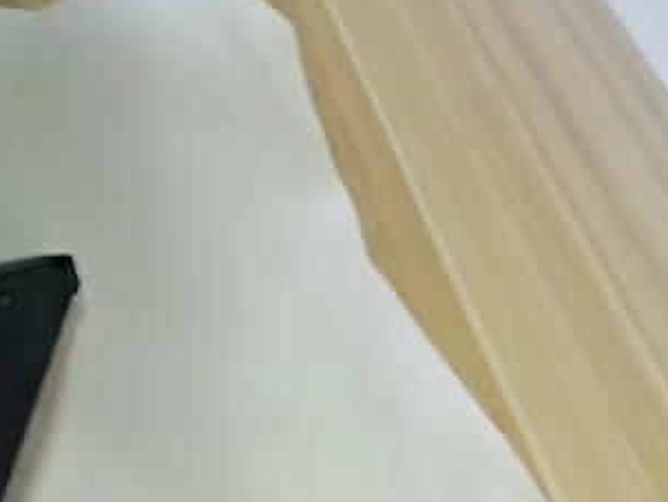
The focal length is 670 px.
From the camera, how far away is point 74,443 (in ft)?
0.366

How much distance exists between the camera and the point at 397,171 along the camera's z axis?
22.2 cm

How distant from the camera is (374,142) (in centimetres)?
22.0

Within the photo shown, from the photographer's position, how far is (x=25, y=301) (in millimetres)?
88

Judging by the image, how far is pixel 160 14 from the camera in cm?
15.5
